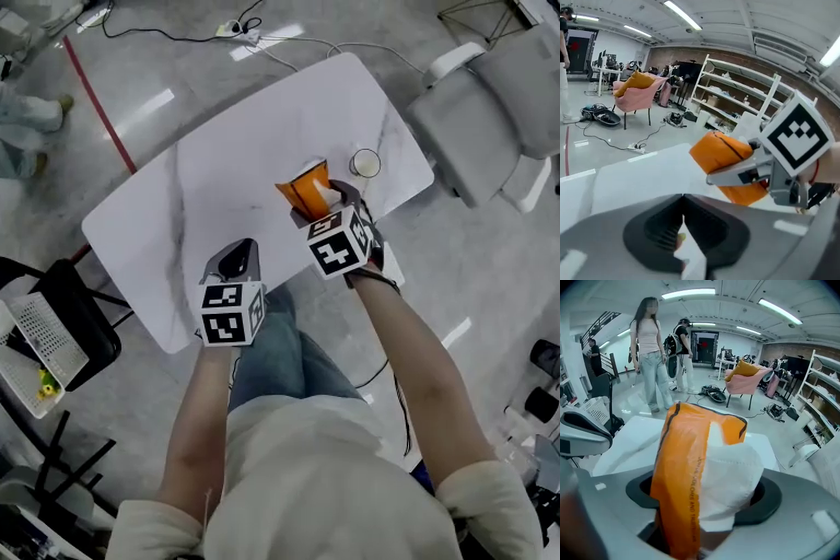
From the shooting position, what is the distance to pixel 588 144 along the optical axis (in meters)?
0.733

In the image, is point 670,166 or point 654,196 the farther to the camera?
point 670,166

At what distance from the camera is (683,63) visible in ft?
10.634

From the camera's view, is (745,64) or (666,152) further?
(745,64)

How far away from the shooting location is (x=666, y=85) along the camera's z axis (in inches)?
111.78

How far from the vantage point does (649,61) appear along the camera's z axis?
460.8cm

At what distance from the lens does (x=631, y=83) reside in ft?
3.373

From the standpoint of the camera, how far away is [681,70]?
11.041 feet

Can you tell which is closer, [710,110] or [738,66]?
[738,66]

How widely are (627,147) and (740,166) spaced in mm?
1194

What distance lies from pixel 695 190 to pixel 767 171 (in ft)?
1.301

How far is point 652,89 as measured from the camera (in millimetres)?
1354

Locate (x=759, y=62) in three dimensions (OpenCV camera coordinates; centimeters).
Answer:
(183.2, -227.1, 252.9)

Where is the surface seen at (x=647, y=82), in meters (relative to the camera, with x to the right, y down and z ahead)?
(-0.693, -0.802, 1.202)

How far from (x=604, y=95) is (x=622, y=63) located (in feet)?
7.198

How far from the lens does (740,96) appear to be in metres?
2.934

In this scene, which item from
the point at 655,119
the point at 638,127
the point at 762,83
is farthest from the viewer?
the point at 762,83

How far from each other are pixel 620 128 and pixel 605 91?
2.538 metres

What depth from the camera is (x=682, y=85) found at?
3726mm

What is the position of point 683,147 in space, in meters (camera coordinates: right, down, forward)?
(-0.113, 0.056, 0.723)

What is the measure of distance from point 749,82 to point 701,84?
1.571 m

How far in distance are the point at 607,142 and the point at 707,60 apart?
319.6 centimetres

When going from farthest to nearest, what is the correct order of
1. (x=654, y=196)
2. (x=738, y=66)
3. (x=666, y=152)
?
(x=738, y=66)
(x=666, y=152)
(x=654, y=196)
